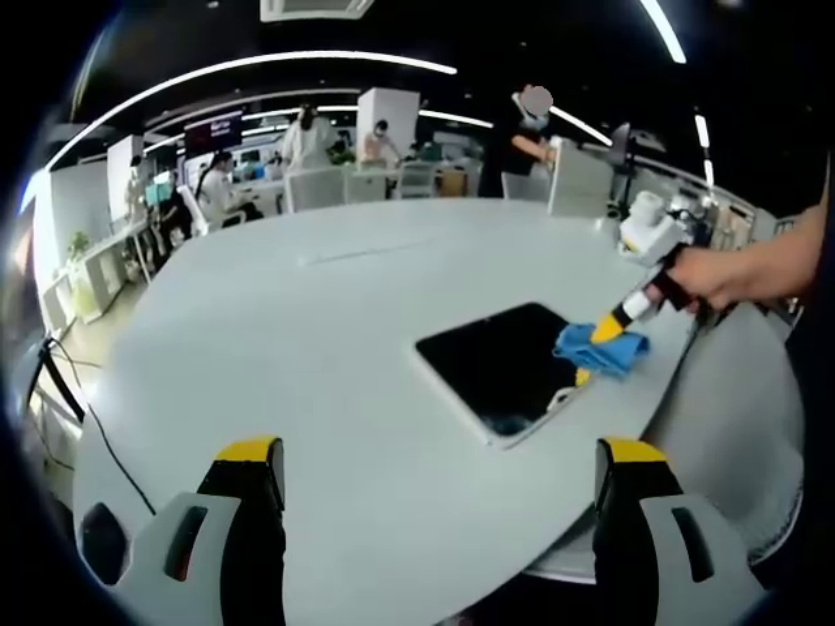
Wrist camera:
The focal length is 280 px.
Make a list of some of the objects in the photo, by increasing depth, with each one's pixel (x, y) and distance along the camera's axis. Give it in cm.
- black tablet: [502, 365]; 30.2 cm
- black monitor: [620, 153]; 141.8 cm
- grey chair: [307, 189]; 156.2 cm
- grey chair: [514, 187]; 157.0 cm
- grey chair: [416, 180]; 300.4 cm
- black monitor: [251, 155]; 410.6 cm

